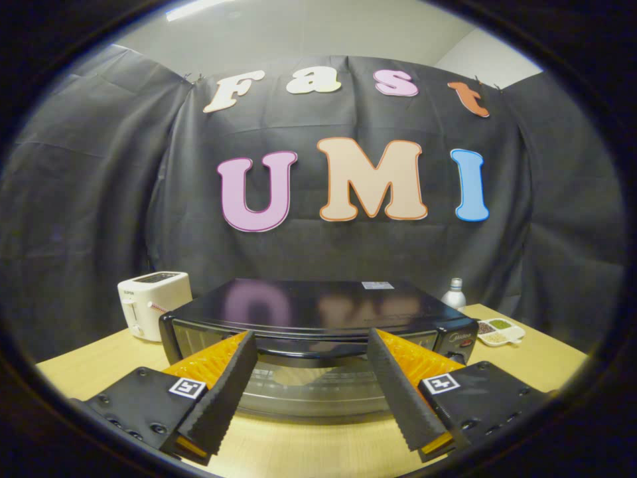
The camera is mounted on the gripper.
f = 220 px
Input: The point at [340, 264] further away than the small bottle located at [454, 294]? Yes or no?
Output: Yes
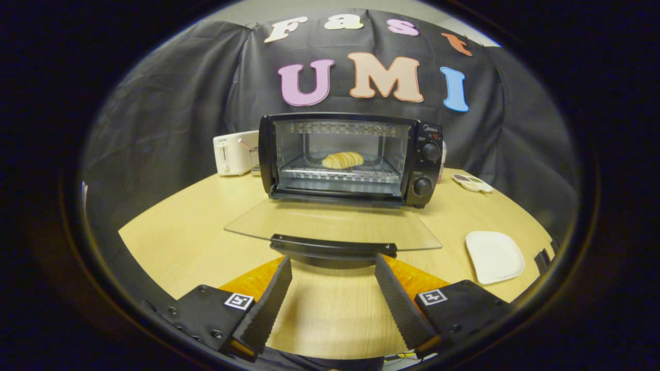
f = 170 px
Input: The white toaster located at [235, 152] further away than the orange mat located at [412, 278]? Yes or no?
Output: Yes
